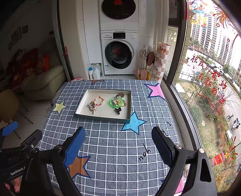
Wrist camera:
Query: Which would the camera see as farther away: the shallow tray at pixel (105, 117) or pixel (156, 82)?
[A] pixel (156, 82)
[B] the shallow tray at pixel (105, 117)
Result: A
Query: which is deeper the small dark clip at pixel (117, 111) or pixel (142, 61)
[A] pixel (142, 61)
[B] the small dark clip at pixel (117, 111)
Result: A
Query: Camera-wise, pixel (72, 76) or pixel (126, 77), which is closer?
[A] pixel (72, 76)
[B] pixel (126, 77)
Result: A
